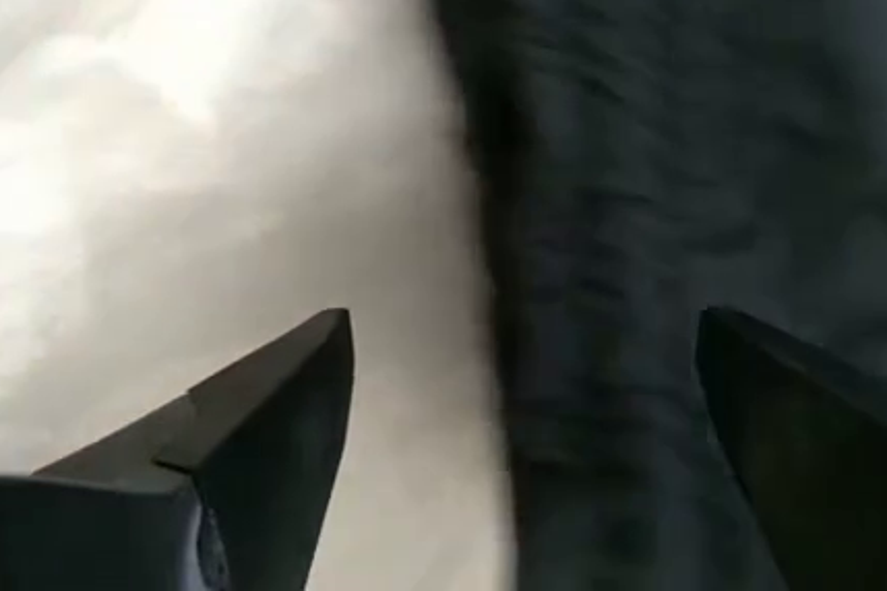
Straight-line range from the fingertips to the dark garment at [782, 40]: 119 millimeters.
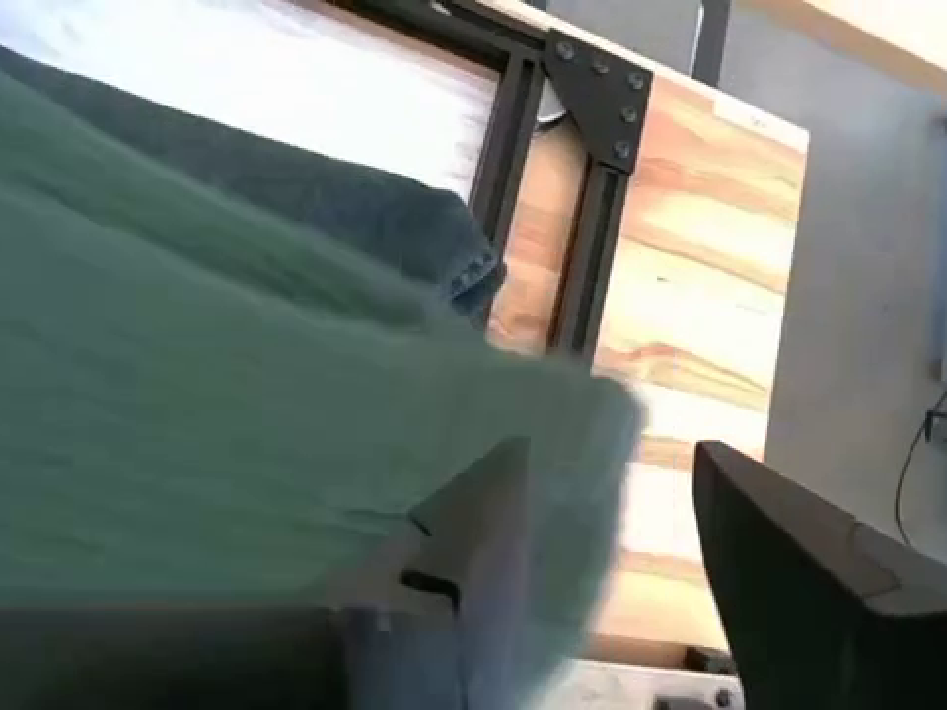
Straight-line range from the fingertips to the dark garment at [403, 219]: 191 millimeters.
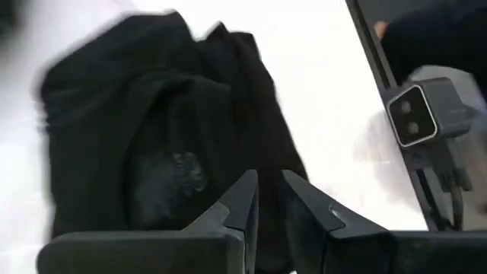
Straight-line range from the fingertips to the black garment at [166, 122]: 133 millimeters.
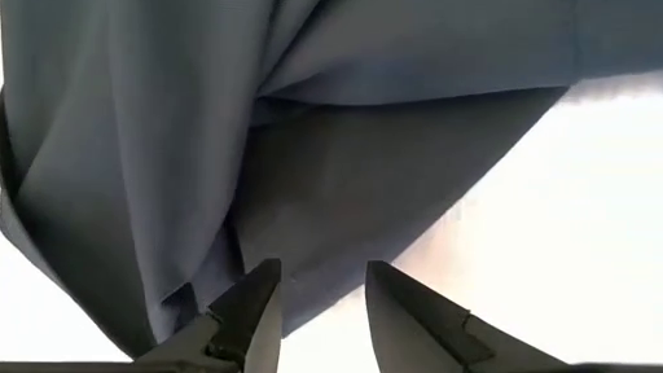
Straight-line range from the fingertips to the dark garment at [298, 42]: 68 millimeters.
